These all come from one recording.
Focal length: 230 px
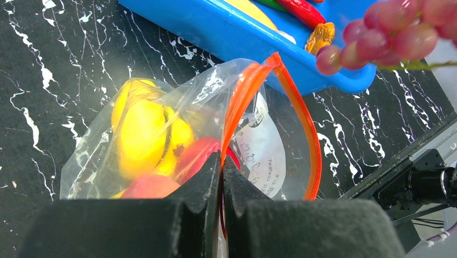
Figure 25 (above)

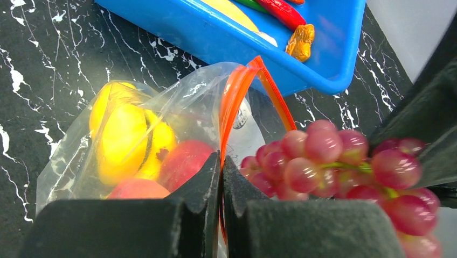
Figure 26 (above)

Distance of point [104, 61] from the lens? around 31.6 cm
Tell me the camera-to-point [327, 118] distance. around 43.8 cm
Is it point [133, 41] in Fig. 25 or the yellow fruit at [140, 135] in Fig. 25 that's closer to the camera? the yellow fruit at [140, 135] in Fig. 25
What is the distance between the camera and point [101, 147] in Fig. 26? around 26.0 cm
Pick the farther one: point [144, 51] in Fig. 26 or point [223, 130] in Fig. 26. point [144, 51] in Fig. 26
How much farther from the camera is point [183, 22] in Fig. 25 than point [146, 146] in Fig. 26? 5.3 cm
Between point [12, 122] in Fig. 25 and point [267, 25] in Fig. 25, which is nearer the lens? point [12, 122] in Fig. 25
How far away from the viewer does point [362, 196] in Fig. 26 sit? around 12.5 cm
